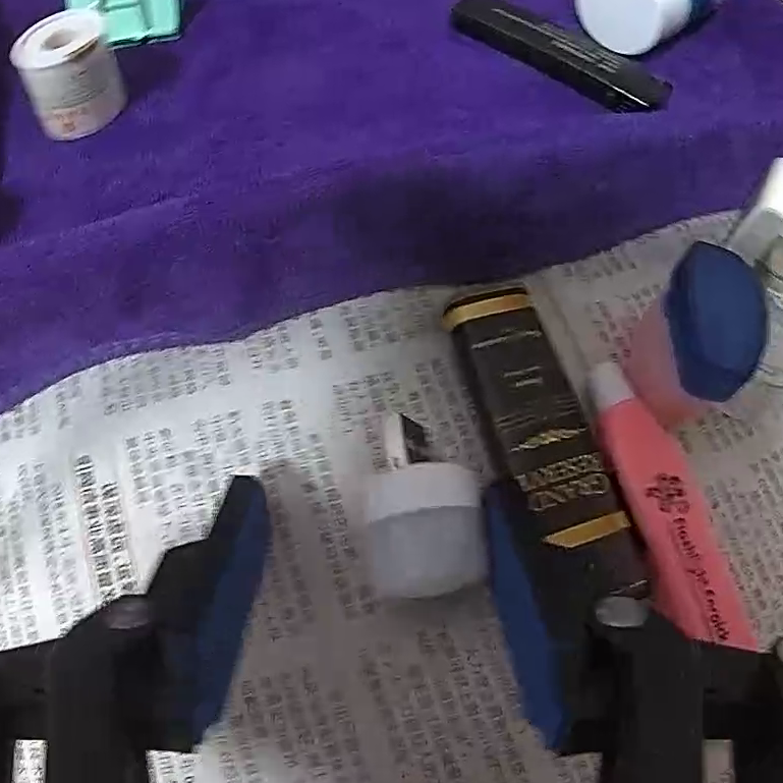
**Question:** To drag the green binder clip toward the middle of the image, which side of it do you hold, left or right?
**Answer:** Right.

**Question:** Sweeping the green binder clip farther from the pink tube: fingers go on which side of the green binder clip, left or right, in the camera view?
**Answer:** Right.

